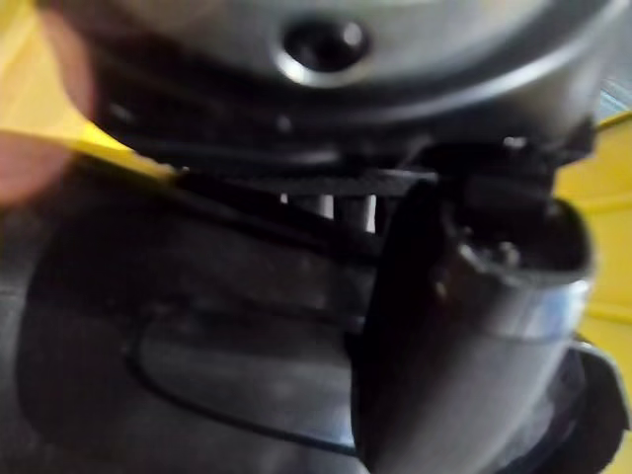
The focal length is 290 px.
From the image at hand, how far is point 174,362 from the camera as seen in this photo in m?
0.10

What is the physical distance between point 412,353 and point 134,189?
90 mm

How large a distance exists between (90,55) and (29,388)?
0.10 meters

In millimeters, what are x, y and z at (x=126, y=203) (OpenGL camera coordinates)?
(-61, 15, -89)

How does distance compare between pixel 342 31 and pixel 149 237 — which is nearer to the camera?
pixel 342 31

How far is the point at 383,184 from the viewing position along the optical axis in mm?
66

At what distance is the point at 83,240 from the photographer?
0.09m

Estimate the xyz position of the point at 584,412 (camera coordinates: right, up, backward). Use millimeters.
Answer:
(113, -70, -128)

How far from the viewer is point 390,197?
77 mm

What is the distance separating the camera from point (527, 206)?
0.173 feet

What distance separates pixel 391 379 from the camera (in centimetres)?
6.8

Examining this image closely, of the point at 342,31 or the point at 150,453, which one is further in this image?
the point at 150,453

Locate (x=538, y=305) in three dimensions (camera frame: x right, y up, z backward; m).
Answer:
(0.033, -0.008, -0.047)

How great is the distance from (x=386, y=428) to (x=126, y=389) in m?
0.08

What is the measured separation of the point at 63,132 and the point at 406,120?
0.501 feet

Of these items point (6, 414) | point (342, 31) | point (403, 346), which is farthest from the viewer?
point (6, 414)

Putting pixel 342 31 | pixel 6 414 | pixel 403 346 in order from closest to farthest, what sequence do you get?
1. pixel 342 31
2. pixel 403 346
3. pixel 6 414

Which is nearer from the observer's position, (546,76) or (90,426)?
(546,76)

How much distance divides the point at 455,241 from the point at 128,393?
106 millimetres

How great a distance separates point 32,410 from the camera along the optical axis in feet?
0.30

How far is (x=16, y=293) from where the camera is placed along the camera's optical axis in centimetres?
9.0

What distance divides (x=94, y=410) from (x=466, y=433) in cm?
10.7

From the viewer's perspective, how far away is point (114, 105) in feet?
0.17
